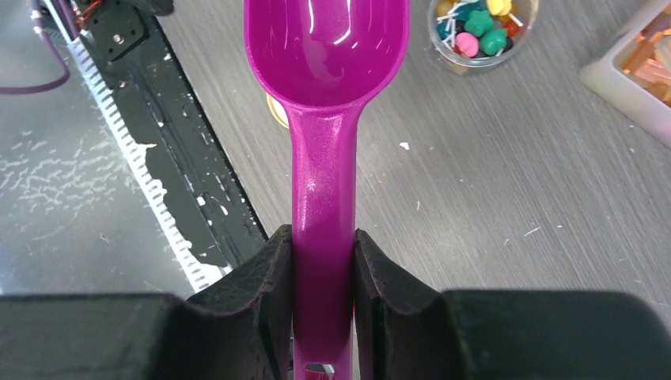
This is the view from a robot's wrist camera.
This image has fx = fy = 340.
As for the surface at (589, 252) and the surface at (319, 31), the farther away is the surface at (589, 252).
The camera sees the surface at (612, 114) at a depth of thirty-one centimetres.
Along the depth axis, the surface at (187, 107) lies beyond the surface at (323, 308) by thirty centimetres.
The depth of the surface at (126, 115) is forty-four centimetres.
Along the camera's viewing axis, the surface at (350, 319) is twelve centimetres out.
